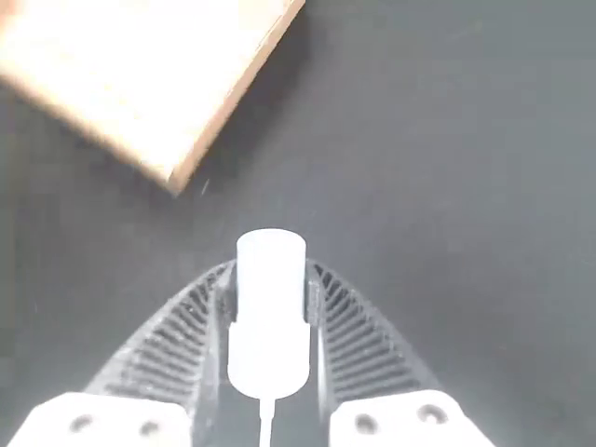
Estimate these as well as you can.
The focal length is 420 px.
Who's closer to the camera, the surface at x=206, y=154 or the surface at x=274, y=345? Of the surface at x=206, y=154 and the surface at x=274, y=345, the camera is closer to the surface at x=274, y=345.
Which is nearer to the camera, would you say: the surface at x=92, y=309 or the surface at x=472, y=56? Measured from the camera, the closer of the surface at x=92, y=309 and the surface at x=472, y=56 is the surface at x=92, y=309.
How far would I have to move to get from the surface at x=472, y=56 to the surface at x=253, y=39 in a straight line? Between the surface at x=472, y=56 and the surface at x=253, y=39, the distance is 16.1 cm.
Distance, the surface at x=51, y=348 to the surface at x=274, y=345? In the real scene, the surface at x=51, y=348 and the surface at x=274, y=345 are separated by 18.7 cm, point to point.
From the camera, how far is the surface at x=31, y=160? The depth of the surface at x=31, y=160 is 25.7 cm.
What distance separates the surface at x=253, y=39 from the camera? In this image, the depth of the surface at x=253, y=39 is roughly 28.4 cm.
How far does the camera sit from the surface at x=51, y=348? Measured from the camera, the surface at x=51, y=348 is 24.7 cm away.
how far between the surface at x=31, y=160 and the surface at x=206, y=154 A string stretched from the surface at x=31, y=160 to the surface at x=206, y=154 would measure 10.4 cm.
